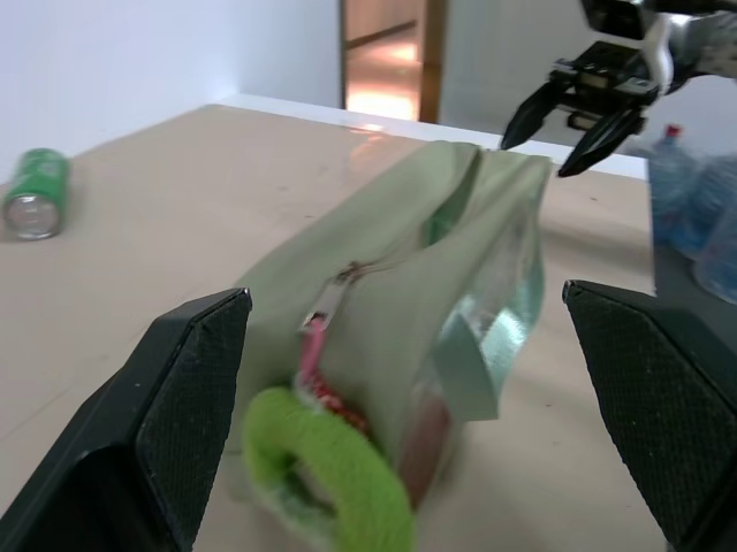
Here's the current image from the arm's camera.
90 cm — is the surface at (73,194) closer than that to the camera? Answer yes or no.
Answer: yes
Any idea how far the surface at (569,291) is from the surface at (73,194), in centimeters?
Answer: 63.4 cm
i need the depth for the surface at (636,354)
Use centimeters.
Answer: 7.6 cm
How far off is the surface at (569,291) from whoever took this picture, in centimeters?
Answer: 10.3 cm
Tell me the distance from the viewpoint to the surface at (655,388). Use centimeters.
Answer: 7.1 cm
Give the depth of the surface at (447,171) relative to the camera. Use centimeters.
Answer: 26.3 cm
